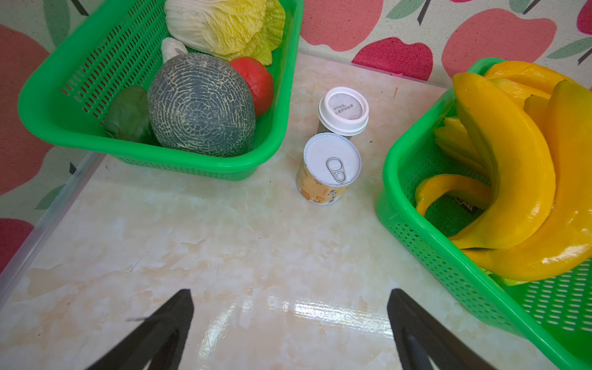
distance camera to the surface at (173, 118): 203 mm.
deeper of the surface at (473, 198) and the surface at (64, 270): The surface at (473, 198).
additional distance the surface at (86, 46) beyond the surface at (522, 262): 53 mm.
the surface at (222, 247) vs the surface at (367, 131) nearer: The surface at (222, 247).
